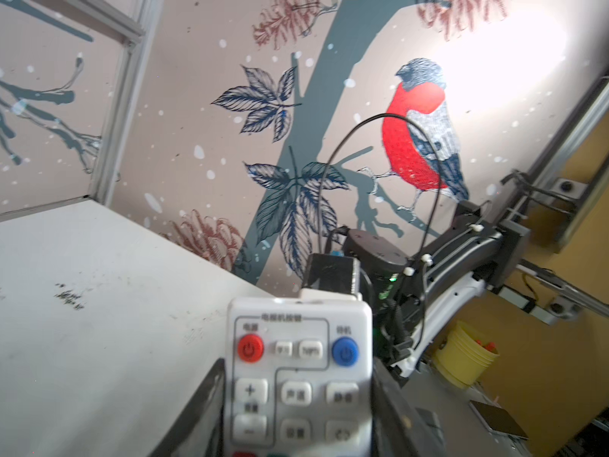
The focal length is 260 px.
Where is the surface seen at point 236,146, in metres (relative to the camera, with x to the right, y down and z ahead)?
(-0.178, -0.202, 0.663)

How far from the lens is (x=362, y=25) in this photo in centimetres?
56.5

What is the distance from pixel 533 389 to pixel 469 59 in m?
0.911

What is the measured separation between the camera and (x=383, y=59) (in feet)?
1.906

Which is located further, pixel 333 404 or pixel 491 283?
pixel 491 283

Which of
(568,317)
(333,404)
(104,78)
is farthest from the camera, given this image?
(568,317)

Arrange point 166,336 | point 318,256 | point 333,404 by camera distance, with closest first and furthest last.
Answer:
point 333,404 → point 318,256 → point 166,336

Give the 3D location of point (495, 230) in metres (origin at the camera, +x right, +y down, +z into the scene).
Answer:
(0.261, 0.003, 0.361)

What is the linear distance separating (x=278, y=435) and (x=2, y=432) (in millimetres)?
390

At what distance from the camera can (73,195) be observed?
2.126ft

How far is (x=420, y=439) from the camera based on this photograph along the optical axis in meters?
0.059

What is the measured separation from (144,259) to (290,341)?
24.54 inches

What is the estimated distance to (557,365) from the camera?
787 millimetres

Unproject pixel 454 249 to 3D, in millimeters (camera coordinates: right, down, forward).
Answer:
(199, 26, 349)

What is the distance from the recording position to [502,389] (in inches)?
32.64

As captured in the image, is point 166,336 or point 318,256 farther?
point 166,336

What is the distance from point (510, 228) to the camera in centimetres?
35.7

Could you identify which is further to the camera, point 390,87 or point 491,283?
point 390,87

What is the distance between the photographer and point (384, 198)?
0.679 metres

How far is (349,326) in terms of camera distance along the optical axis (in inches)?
3.21

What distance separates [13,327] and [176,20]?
25.53 inches

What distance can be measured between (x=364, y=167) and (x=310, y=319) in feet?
2.034

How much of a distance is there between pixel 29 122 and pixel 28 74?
8.6cm
